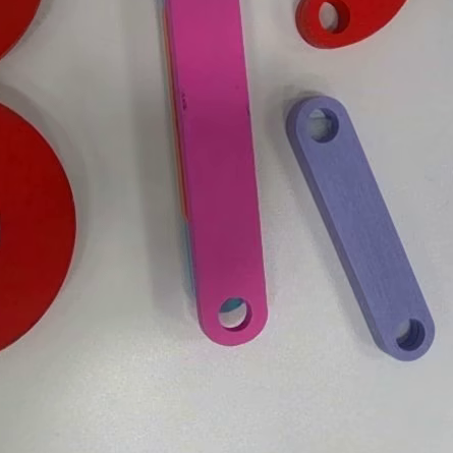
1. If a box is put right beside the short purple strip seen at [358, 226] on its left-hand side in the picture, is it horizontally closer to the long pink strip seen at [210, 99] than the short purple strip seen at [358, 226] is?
yes
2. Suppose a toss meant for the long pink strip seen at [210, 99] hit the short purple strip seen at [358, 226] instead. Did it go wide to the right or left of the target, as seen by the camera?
right
